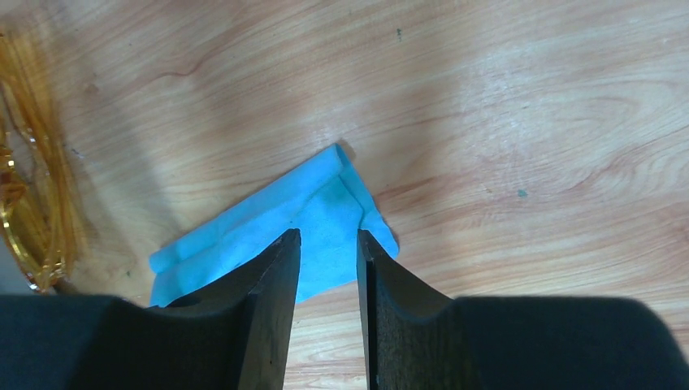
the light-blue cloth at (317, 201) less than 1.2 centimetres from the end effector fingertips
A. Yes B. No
B. No
